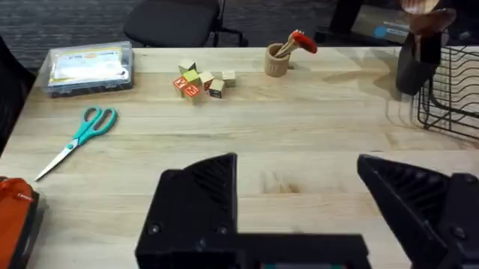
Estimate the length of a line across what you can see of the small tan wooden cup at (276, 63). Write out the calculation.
Physical size ~ 7.9 cm
Opposite edges: (275, 76), (278, 43)
Size in pixels = sqrt((278 - 275)**2 + (76 - 43)**2) = 33 px
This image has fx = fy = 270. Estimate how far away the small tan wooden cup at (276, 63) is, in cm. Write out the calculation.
Depth = focal length * physical size / size in pixels = 270 * 7.9 / 33 = 64.6 cm
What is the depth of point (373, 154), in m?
0.578
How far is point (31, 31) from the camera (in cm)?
194.7
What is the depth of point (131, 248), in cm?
49.0
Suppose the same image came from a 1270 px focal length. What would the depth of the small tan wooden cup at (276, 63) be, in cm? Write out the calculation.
Depth = focal length * physical size / size in pixels = 1270 * 7.9 / 33 = 304.0 cm
